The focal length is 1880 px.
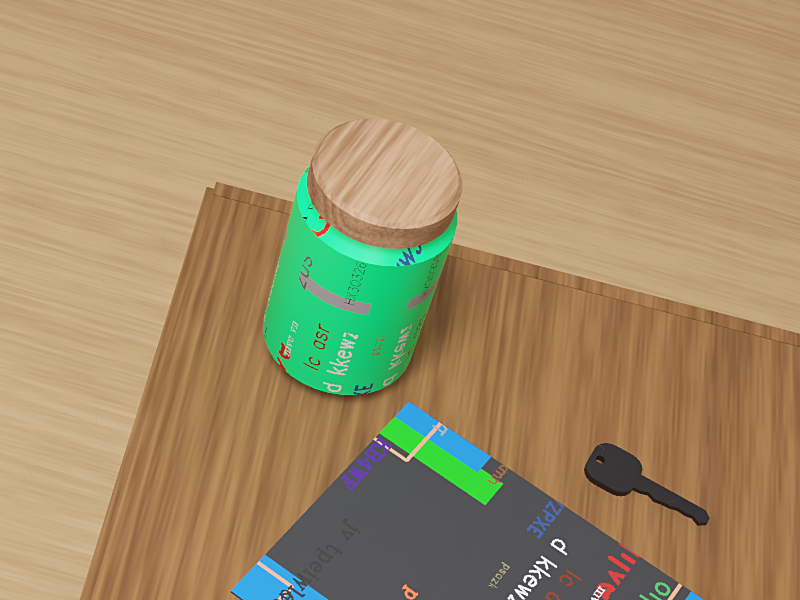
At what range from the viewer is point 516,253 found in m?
1.301

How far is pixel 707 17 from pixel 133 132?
0.507 m

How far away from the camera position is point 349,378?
2.489ft

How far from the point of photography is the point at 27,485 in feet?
3.563

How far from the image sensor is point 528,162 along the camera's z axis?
4.482 ft

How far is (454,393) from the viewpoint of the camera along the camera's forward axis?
2.585ft

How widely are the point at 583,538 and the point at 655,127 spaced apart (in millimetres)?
739

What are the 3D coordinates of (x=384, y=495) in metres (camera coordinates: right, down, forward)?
(-0.006, 0.075, 0.723)

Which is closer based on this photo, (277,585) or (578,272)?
(277,585)

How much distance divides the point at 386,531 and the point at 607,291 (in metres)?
0.191

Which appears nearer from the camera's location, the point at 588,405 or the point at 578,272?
the point at 588,405

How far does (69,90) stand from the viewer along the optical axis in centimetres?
131.0

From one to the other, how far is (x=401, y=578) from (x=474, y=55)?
0.791 meters

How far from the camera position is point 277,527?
723 mm

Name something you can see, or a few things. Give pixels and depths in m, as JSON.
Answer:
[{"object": "key", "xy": [628, 478], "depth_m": 0.774}]

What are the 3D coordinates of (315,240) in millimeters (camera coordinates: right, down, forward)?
(-32, -23, 714)

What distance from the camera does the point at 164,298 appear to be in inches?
47.37

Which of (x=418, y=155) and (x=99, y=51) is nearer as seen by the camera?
(x=418, y=155)
